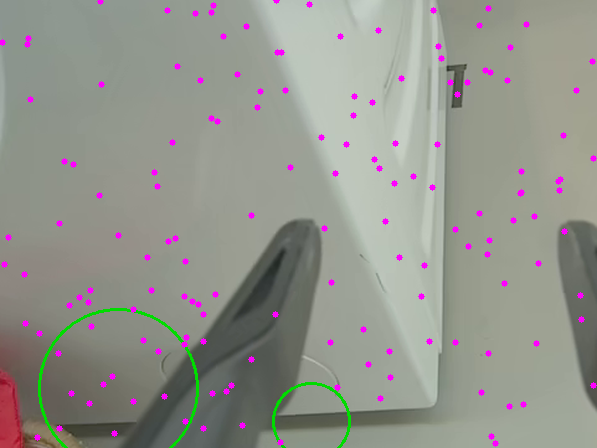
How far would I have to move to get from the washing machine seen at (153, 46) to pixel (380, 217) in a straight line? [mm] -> 148 millimeters
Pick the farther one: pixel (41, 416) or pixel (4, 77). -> Pixel (41, 416)
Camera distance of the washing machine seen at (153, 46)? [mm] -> 227 millimeters
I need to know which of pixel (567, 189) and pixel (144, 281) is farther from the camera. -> Pixel (567, 189)
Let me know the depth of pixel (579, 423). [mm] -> 400 millimeters
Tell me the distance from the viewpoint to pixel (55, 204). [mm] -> 299 millimeters
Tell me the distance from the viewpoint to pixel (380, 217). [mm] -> 326 millimeters
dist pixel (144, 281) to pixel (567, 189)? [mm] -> 403 millimeters
